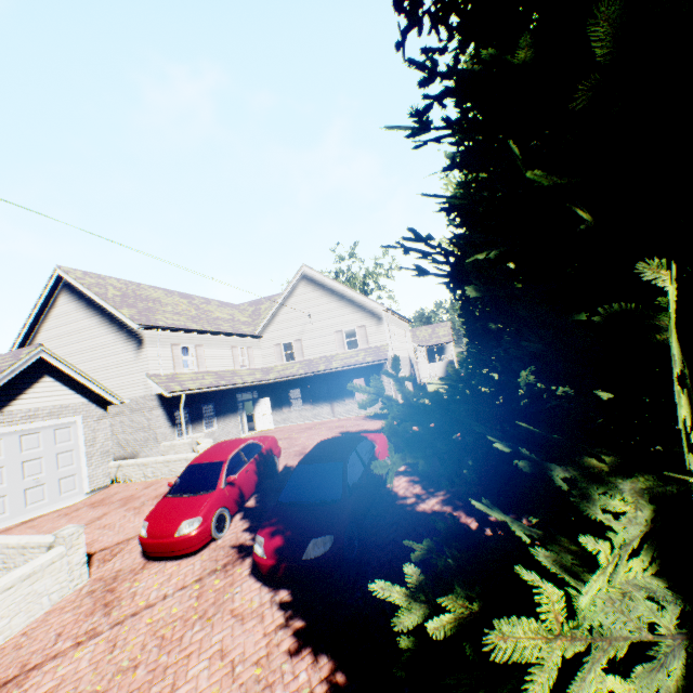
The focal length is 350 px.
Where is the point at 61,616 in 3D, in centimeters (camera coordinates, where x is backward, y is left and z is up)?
(-710, 584, -553)

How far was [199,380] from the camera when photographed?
19250 mm

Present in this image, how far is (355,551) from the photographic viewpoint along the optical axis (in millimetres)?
6949

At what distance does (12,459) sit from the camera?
1168cm

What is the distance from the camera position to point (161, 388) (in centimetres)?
1673

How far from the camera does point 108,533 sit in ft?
32.6

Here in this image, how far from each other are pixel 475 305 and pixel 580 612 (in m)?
13.2

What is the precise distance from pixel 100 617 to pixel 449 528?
788 centimetres

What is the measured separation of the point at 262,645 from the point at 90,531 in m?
7.85

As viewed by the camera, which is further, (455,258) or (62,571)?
(62,571)

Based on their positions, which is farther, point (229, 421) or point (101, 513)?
point (229, 421)

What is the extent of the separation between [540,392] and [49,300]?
25296 millimetres

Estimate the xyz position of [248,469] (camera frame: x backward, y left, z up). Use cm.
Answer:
(-1023, 289, -363)

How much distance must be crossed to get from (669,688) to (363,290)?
55342 millimetres

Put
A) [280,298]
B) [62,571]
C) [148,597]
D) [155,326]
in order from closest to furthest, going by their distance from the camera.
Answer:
[148,597] < [62,571] < [155,326] < [280,298]

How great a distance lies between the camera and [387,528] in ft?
25.0

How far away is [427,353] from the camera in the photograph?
230ft

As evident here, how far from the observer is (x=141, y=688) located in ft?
16.8

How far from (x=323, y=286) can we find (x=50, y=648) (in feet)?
70.8

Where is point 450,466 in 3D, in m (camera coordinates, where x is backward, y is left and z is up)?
(-2.76, -0.83, -0.95)

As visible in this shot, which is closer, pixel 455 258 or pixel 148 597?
pixel 455 258

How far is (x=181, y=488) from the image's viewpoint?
937cm

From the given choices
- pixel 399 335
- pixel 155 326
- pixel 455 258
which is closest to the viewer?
pixel 455 258
